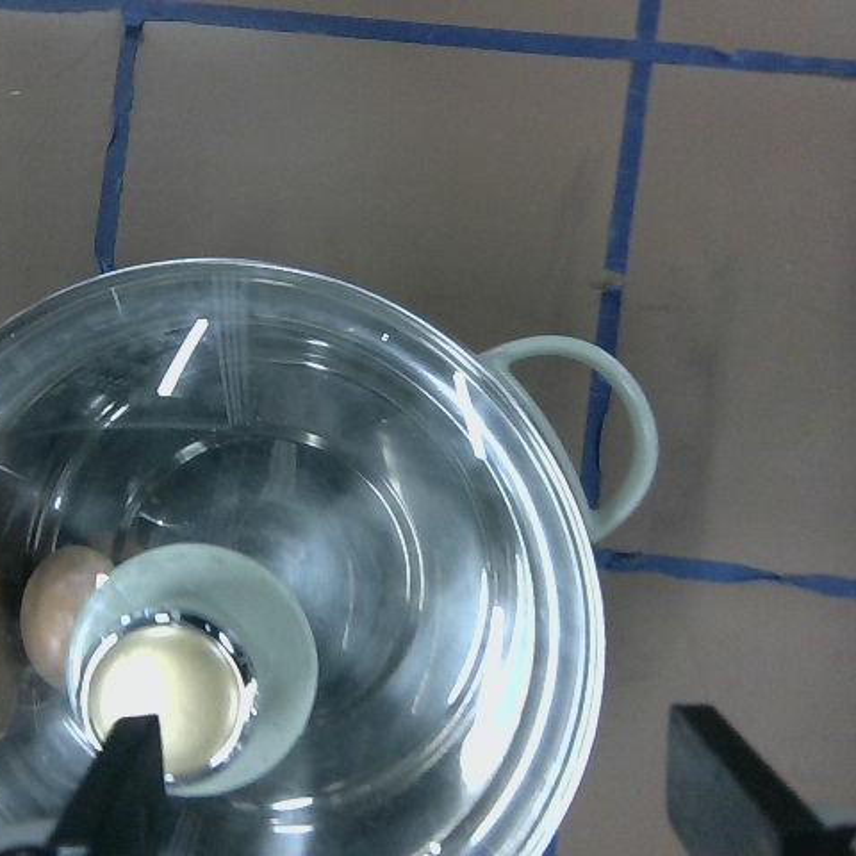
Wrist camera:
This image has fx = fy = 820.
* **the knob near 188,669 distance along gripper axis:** 3.8 cm
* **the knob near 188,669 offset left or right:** 5.1 cm to the left
